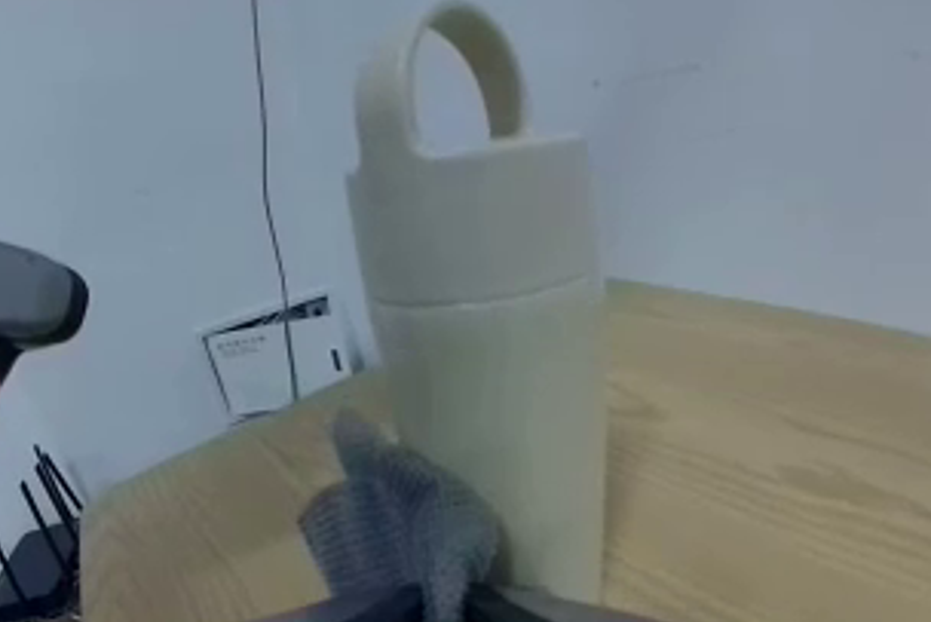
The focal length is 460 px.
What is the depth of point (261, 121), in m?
0.861
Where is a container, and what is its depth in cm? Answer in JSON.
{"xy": [479, 360], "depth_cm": 9.6}
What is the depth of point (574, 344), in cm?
9.9
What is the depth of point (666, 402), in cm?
30.1
